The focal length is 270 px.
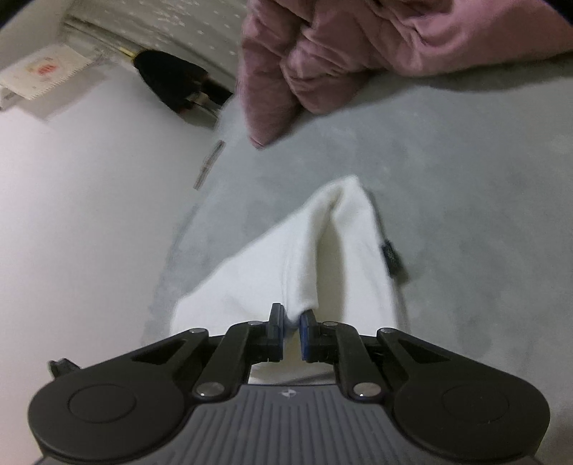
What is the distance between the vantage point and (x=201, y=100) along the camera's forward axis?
6.664 feet

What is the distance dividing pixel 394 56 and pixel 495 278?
0.815 feet

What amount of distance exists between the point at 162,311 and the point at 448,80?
25.11 inches

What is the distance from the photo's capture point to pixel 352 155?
27.0 cm

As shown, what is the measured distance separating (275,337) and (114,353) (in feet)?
4.497

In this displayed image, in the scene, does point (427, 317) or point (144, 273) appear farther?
point (144, 273)

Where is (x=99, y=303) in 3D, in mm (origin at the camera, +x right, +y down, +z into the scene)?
(-969, 285, 1095)

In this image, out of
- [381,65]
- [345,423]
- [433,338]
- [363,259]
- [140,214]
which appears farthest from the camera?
[140,214]

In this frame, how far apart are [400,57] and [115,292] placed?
4.907 ft

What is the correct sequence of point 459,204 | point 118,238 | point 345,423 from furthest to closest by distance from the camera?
point 118,238 → point 459,204 → point 345,423

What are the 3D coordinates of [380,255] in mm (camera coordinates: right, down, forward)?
(65, 6, 181)

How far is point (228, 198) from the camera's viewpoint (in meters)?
0.527

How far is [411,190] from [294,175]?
7.56 inches

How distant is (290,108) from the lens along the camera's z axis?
1.467 ft

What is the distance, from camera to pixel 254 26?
0.908 feet

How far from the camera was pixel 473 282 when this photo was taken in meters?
0.124

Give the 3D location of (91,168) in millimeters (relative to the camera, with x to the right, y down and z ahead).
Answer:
(-1270, -516, 1325)

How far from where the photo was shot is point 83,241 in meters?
1.148

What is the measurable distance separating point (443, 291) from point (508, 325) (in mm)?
47

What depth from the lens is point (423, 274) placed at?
15.4 cm

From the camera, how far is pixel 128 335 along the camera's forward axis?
114.8cm

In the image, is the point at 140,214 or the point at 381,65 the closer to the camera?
the point at 381,65

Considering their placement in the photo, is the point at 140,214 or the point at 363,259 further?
the point at 140,214
